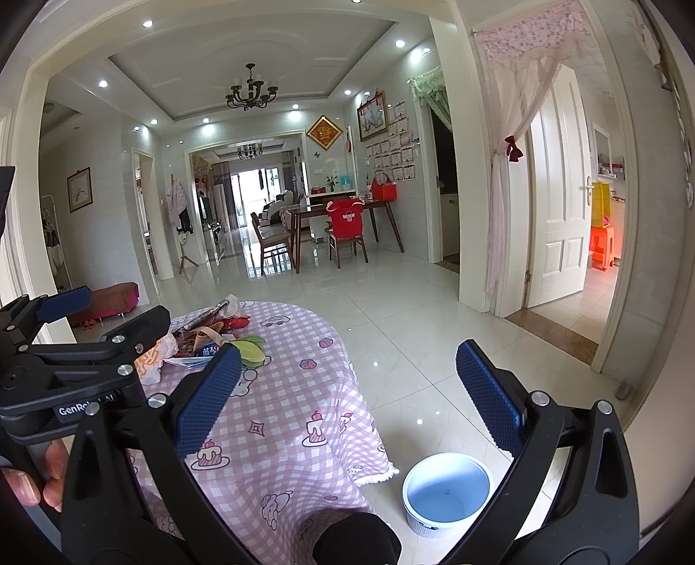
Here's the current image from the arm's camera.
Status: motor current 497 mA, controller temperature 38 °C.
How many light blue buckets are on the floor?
One.
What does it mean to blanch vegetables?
Boil them briefly, then cool them in ice water.
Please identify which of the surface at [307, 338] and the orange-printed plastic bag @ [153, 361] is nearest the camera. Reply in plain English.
The orange-printed plastic bag @ [153, 361].
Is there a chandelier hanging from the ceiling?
Yes, there is.
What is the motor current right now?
497 mA.
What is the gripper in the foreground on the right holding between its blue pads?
Nothing, it's empty.
